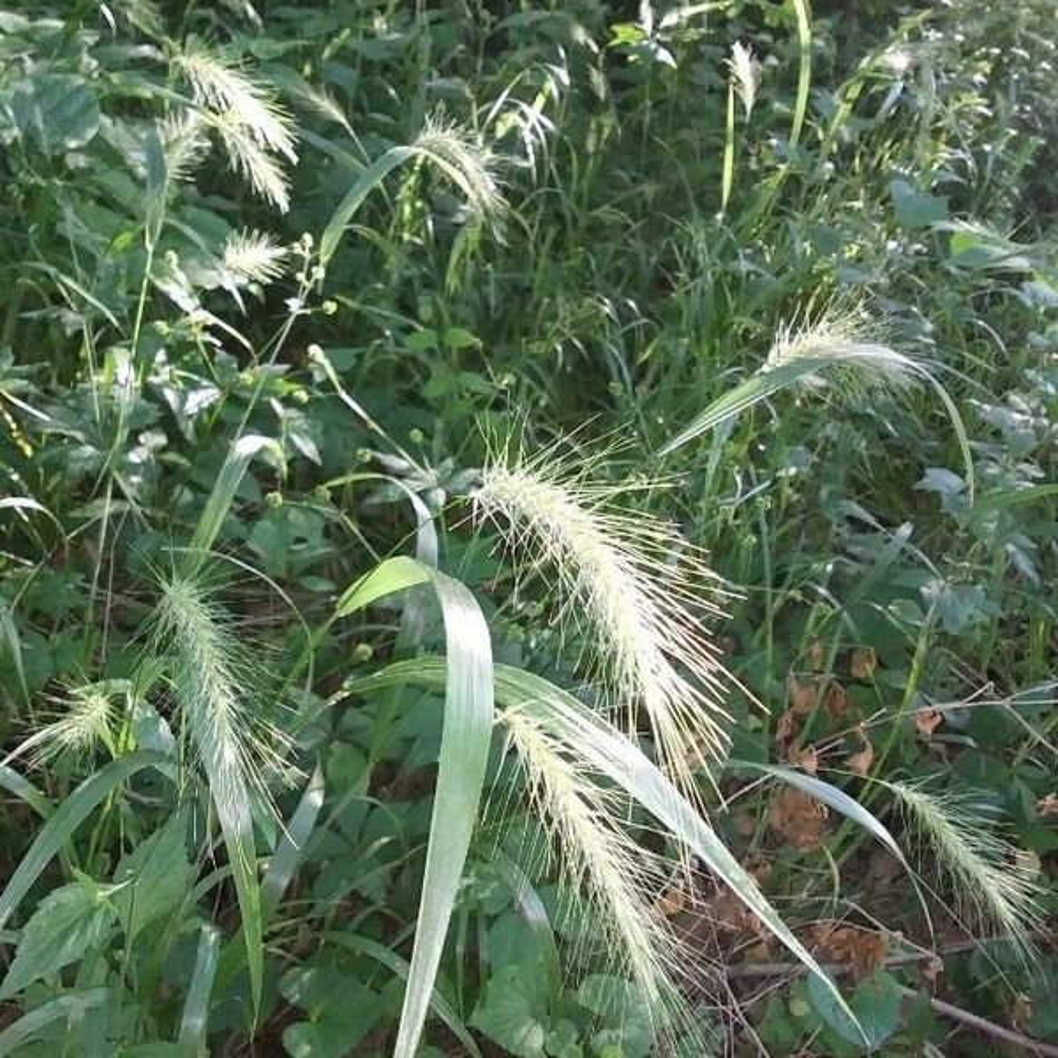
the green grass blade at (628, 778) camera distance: 0.82 meters
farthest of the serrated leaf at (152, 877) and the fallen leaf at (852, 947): The fallen leaf
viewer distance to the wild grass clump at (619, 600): 0.83 meters
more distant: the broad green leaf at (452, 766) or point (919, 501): Point (919, 501)
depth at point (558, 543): 0.86 meters
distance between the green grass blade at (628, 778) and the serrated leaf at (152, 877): 0.23 meters
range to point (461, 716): 0.77 meters
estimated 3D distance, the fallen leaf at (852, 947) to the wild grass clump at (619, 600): 0.33 meters
